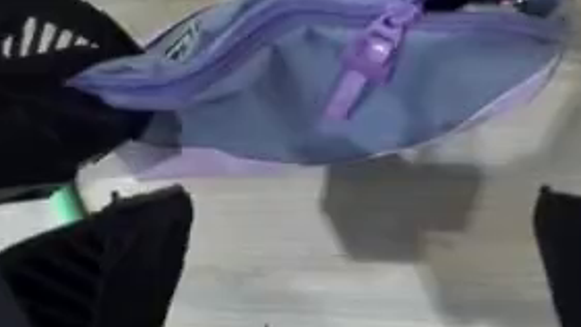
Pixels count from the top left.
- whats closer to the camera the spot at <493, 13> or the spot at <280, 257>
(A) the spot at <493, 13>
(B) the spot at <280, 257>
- A
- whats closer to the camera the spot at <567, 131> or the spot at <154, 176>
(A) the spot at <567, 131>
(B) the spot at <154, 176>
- A
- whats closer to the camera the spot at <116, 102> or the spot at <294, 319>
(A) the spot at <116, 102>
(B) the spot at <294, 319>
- A
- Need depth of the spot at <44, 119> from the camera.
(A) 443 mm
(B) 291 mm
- B
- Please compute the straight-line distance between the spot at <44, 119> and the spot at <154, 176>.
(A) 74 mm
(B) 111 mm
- B
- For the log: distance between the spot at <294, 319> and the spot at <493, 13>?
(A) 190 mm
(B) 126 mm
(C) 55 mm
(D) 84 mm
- A
